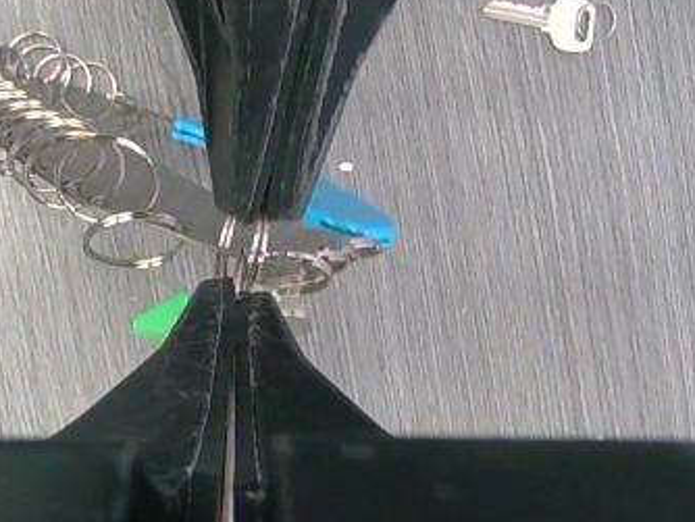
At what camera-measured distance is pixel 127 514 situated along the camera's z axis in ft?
0.13

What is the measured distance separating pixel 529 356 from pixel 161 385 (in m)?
0.30

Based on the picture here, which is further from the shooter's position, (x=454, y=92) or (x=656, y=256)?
(x=656, y=256)

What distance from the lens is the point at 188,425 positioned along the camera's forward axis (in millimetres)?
83

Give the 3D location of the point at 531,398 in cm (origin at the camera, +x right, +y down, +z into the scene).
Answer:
(8.0, 6.0, 37.7)

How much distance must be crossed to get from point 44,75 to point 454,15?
6.75 inches

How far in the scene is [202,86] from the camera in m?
0.15

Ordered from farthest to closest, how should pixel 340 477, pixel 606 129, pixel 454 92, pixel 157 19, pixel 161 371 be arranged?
pixel 606 129 → pixel 454 92 → pixel 157 19 → pixel 161 371 → pixel 340 477

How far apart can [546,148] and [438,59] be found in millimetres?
63

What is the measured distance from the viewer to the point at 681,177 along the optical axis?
1.270 feet

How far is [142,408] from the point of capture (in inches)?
3.44

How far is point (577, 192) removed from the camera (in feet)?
1.22

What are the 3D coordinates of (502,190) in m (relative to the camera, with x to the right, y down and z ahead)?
(0.066, -0.031, 0.362)

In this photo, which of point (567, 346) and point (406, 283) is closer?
point (406, 283)

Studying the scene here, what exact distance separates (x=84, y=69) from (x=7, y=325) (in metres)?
0.10

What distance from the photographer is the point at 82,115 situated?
0.30 meters

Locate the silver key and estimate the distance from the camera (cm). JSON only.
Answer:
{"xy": [552, 19], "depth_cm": 35.9}

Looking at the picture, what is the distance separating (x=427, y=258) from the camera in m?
0.35

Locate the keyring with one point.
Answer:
[42, 119]
